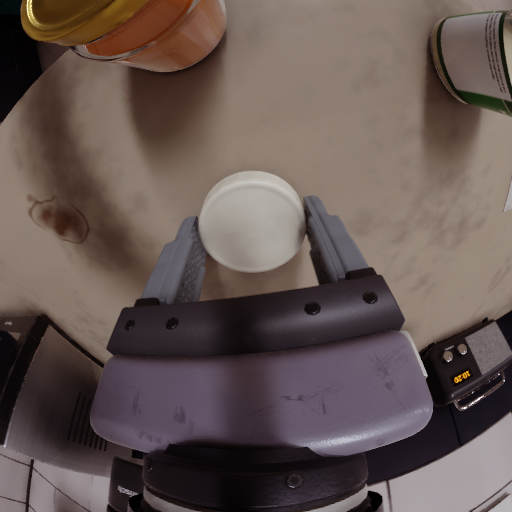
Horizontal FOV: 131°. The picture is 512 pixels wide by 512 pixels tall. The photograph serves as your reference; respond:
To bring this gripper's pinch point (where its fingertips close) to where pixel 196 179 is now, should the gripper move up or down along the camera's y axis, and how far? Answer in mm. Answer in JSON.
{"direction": "up", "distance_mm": 37}

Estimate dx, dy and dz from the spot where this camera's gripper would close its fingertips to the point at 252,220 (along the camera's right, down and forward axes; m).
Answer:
(0.000, 0.001, -0.016)

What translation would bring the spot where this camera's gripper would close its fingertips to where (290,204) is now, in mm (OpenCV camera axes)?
(23, -8, -23)

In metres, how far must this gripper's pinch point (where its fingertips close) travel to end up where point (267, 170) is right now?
0.045

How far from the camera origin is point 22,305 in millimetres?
290

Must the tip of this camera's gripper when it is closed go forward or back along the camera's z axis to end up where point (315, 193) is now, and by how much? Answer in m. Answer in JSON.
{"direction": "forward", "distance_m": 0.022}

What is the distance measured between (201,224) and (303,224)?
2.51 inches

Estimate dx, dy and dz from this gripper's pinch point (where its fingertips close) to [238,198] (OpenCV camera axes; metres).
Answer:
(-0.008, -0.011, -0.025)

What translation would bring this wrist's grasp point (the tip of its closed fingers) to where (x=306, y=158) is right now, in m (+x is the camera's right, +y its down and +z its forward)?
(0.040, -0.051, 0.003)

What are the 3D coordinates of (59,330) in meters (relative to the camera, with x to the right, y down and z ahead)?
(-0.424, 0.161, 0.334)

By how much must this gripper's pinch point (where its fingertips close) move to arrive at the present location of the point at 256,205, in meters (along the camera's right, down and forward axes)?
(0.003, -0.007, -0.022)

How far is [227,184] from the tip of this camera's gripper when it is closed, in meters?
0.037

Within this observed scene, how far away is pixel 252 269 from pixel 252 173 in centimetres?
6.7

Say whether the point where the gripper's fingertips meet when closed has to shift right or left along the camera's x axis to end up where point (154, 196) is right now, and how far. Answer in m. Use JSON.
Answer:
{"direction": "left", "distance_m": 0.083}

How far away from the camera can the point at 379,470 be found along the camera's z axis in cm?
27.1

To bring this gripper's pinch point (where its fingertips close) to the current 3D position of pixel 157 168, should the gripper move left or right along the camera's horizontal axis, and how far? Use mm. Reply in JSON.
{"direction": "left", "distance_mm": 75}

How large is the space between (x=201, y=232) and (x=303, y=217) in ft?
0.213

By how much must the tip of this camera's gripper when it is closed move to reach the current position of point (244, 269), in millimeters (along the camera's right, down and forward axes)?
(-6, 32, 9)

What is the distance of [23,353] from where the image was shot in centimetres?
21.6

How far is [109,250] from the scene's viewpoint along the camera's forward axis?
206 mm
